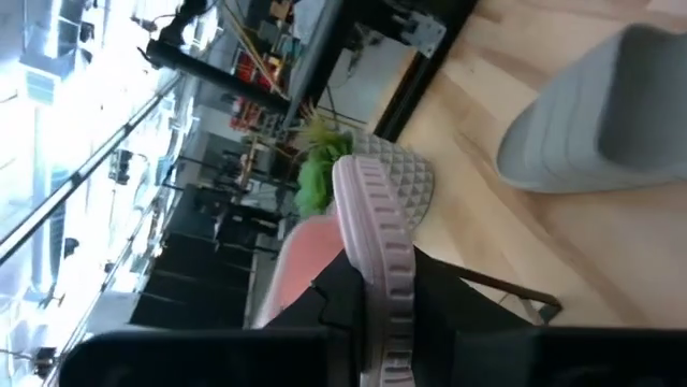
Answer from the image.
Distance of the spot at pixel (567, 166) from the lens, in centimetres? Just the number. 24
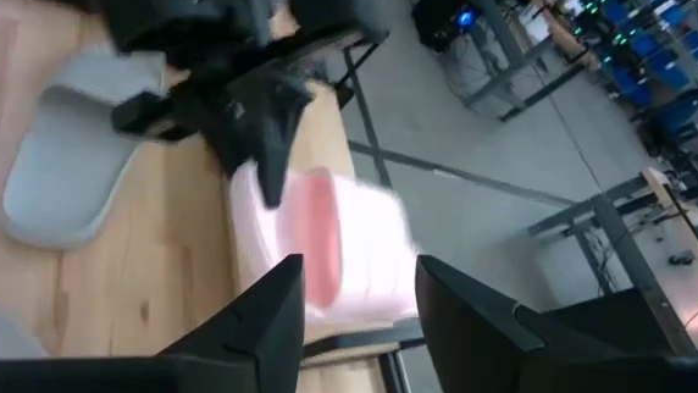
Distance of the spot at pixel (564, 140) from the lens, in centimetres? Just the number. 440
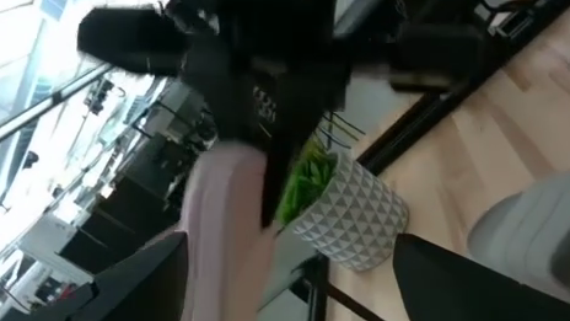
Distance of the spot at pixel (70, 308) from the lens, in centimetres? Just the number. 6
